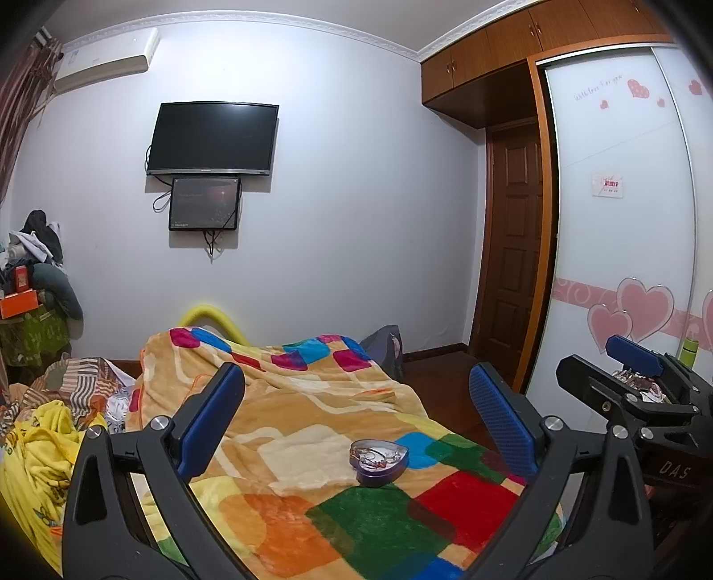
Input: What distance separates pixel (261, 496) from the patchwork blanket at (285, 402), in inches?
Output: ~10.1 inches
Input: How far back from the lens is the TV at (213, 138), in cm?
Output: ~117.8 centimetres
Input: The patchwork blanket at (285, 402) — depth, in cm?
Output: ~53.3 centimetres
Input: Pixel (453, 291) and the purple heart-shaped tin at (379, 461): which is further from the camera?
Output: pixel (453, 291)
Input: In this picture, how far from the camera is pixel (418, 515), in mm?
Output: ~280 millimetres
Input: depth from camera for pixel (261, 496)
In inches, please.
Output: ~11.1 inches
